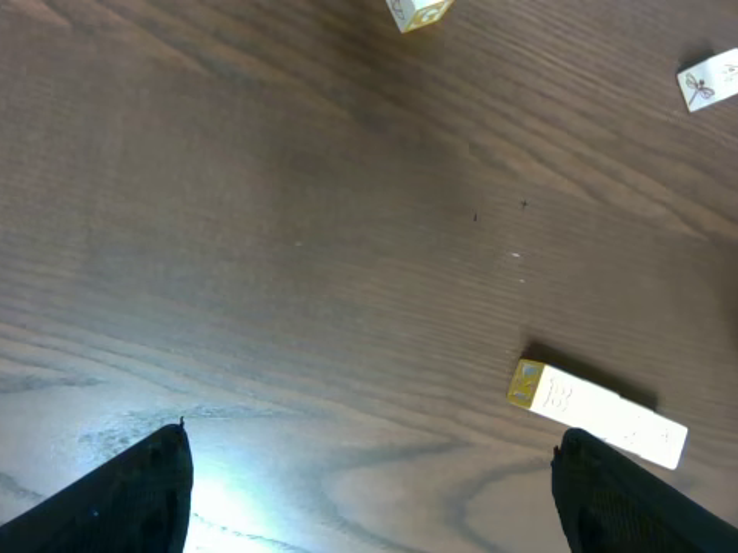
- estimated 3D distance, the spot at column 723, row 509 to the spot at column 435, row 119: 0.362 m
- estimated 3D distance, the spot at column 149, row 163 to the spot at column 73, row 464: 0.167 m
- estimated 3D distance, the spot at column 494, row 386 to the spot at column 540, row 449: 0.056 m
